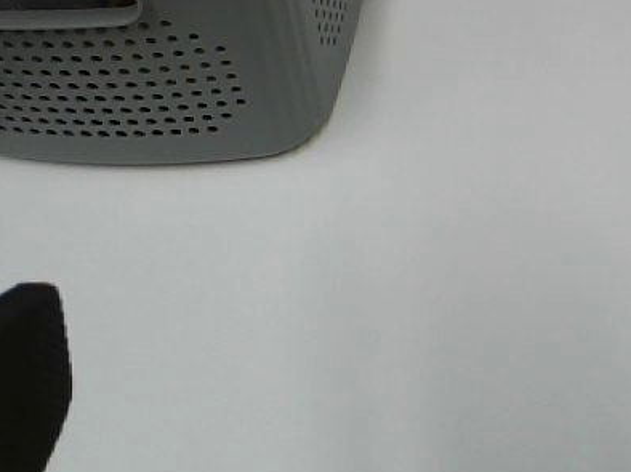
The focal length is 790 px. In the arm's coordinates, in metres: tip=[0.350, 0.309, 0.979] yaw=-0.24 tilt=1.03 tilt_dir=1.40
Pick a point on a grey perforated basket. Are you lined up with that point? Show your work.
Grey perforated basket: pixel (140, 68)
Spot straight below the gripper: below the picture
Offset right in the picture ~ -0.133 m
Offset up in the picture ~ 0.217 m
Picture right, in the arm's axes = (cos(yaw), sin(yaw)) = (cos(-0.24), sin(-0.24)) = (0.971, -0.238)
Picture up, in the arm's axes = (-sin(yaw), cos(yaw)) = (0.238, 0.971)
Move = offset right * picture right + offset up * picture up = -0.133 * (0.971, -0.238) + 0.217 * (0.238, 0.971) = (-0.077, 0.242) m
Goal = tip + move = (0.350, 0.309) + (-0.077, 0.242) = (0.273, 0.551) m
Length of the move = sqrt((-0.077)**2 + 0.242**2) = 0.254 m
Lined up (within 0.02 m)? 0.254 >= 0.02, so no
